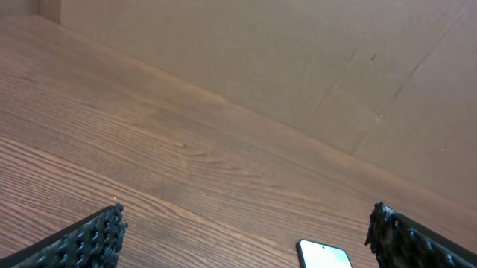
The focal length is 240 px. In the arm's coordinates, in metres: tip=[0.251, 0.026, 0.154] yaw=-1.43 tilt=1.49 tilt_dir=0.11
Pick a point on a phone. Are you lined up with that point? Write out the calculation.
Phone: pixel (320, 256)
Spot straight below the gripper: below the image
Offset right in the image ≈ 0.184 m
Offset up in the image ≈ 0.121 m
Image right, in the arm's axes = (cos(yaw), sin(yaw)) = (cos(-1.43), sin(-1.43)) = (0.140, -0.990)
Image up, in the arm's axes = (-sin(yaw), cos(yaw)) = (0.990, 0.140)
Move = offset right × image right + offset up × image up = 0.184 × (0.140, -0.990) + 0.121 × (0.990, 0.140) = (0.146, -0.165) m
Goal = tip + move = (0.251, 0.026) + (0.146, -0.165) = (0.397, -0.139) m
Length of the move = √(0.146² + (-0.165)²) = 0.220 m
Lined up (within 0.02 m)? 0.220 ≥ 0.02, so no
